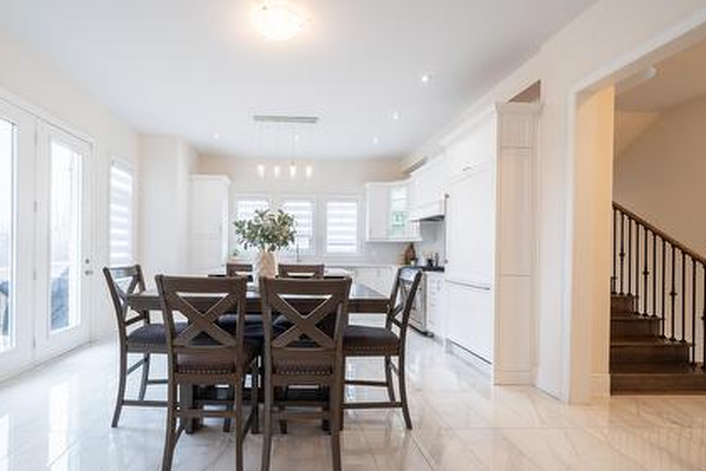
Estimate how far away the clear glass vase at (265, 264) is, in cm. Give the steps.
Edges: (266, 250), (266, 277)
Physical size: about 20.6 cm
Apparent size = 277 - 250 = 27 px
Focal length: about 410 px
Depth = focal length * physical size / apparent size = 410 * 20.6 / 27 = 312.8 cm
